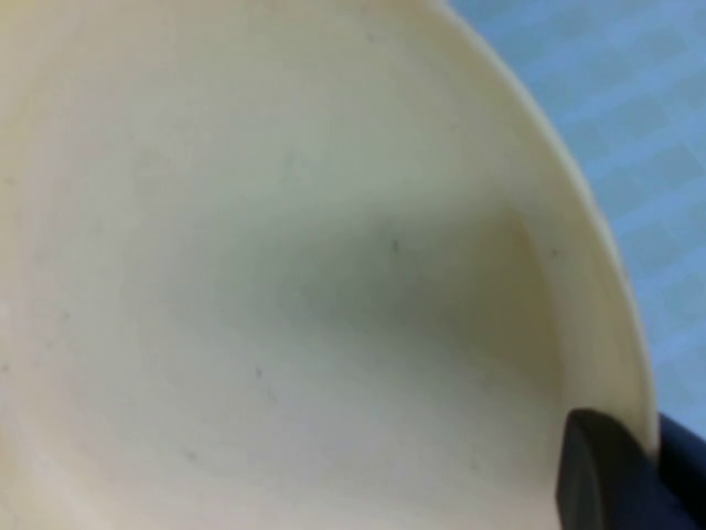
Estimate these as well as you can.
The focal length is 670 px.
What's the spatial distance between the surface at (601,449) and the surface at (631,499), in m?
approximately 0.013 meters

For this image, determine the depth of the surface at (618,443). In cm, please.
approximately 10.1 centimeters

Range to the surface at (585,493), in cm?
approximately 10.2 centimeters

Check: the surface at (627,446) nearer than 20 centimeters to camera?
yep

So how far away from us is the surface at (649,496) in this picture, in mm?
approximately 88 millimeters

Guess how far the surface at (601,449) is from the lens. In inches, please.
approximately 3.9 inches

